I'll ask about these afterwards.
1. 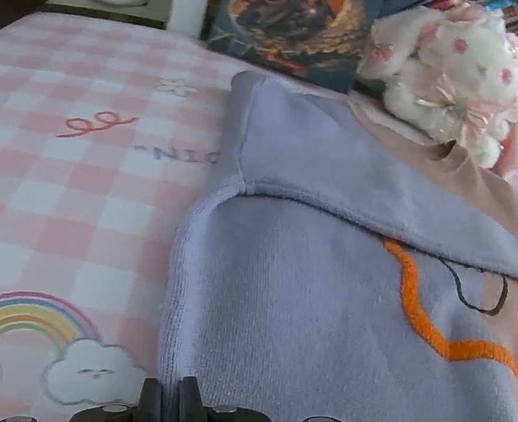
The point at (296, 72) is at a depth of 46.8 centimetres.
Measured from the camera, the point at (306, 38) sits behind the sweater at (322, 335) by 26.3 centimetres.
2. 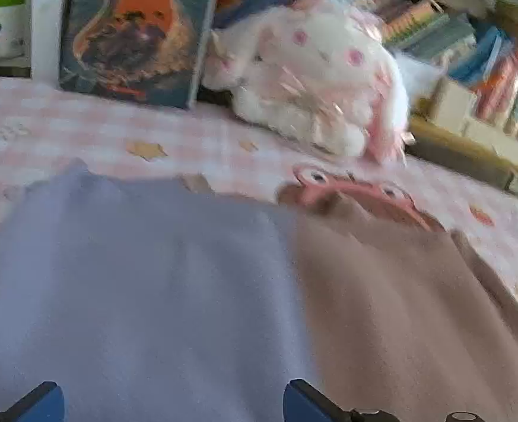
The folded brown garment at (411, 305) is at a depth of 28.7 centimetres.
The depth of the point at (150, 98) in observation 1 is 34.7 centimetres.
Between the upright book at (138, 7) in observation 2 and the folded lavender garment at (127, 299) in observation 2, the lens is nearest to the folded lavender garment.
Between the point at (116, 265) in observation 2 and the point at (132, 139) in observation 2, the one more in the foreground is the point at (116, 265) in observation 2.
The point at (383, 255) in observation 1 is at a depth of 25.6 centimetres.
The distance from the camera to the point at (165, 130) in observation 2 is 44.8 centimetres.
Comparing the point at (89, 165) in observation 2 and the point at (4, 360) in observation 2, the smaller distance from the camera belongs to the point at (4, 360) in observation 2.
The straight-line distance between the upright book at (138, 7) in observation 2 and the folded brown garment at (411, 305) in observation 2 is 40.4 centimetres.
